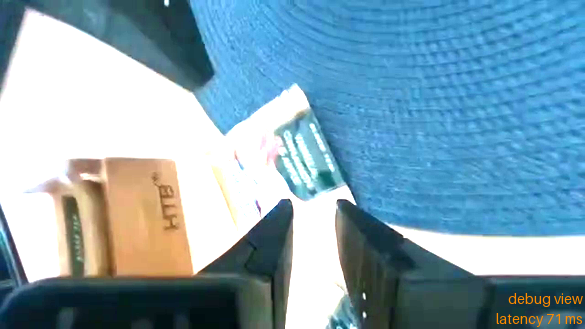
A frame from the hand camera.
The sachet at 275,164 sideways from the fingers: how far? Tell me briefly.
Roughly 0.020 m left for the sachet at 275,164.
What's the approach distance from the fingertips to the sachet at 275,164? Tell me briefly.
It's 0.055 m.
